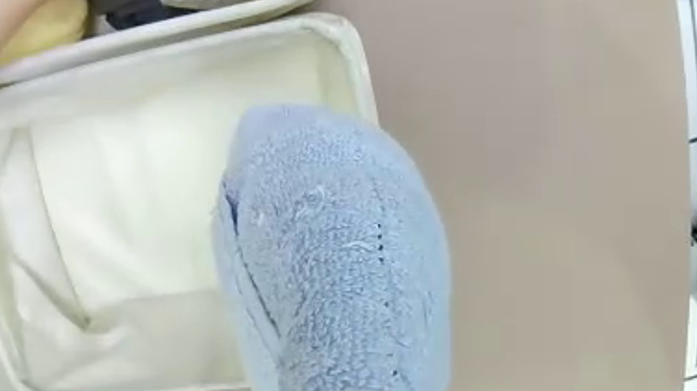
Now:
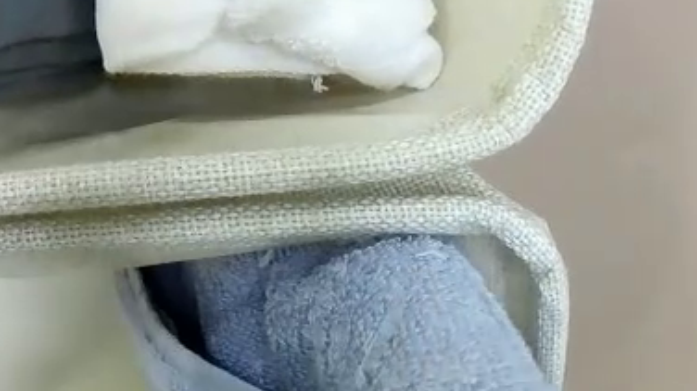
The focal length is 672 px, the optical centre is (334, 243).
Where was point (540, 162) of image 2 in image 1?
[439, 44]
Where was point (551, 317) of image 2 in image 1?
[354, 58]
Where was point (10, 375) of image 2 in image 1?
[154, 196]
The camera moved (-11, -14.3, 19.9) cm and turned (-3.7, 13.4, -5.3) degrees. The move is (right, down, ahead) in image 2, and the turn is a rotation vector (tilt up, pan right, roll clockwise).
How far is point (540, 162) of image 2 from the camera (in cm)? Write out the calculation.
Same point in image 1: (439, 44)
Lens distortion: too large to triangulate
Depth by eye ≈ 28.4 cm
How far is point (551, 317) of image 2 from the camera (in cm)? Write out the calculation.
Same point in image 1: (354, 58)
Lens distortion: too large to triangulate
Depth by eye ≈ 14.5 cm
